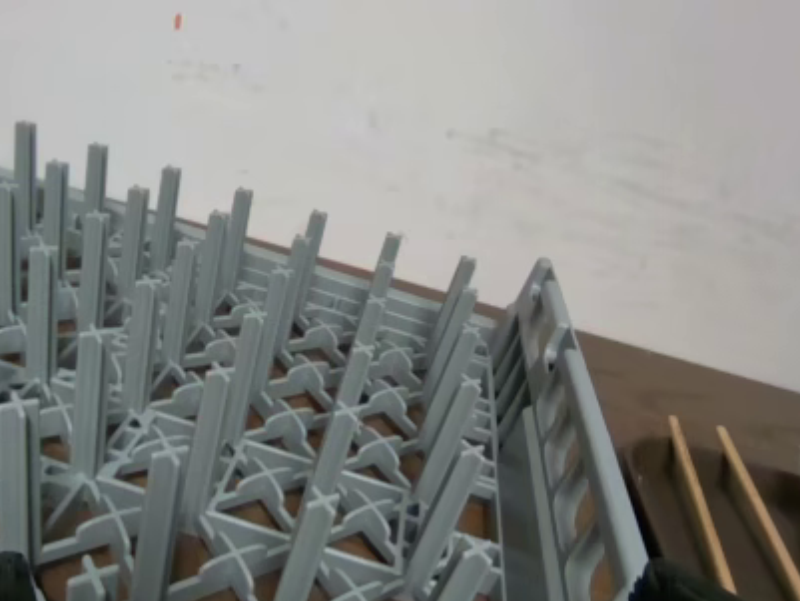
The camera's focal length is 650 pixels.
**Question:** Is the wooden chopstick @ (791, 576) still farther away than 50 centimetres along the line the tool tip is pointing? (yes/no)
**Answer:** no

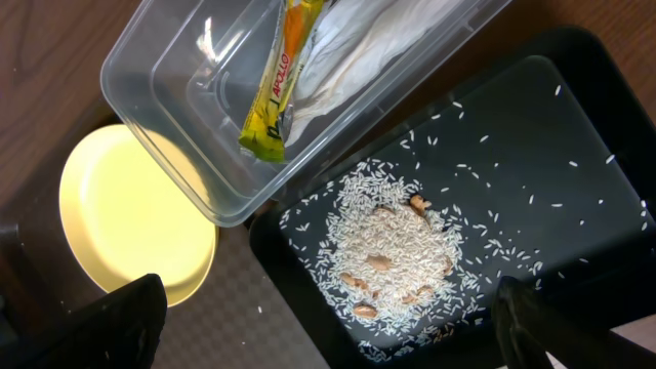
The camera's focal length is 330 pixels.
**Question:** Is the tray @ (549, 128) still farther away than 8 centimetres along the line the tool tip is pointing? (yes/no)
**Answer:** yes

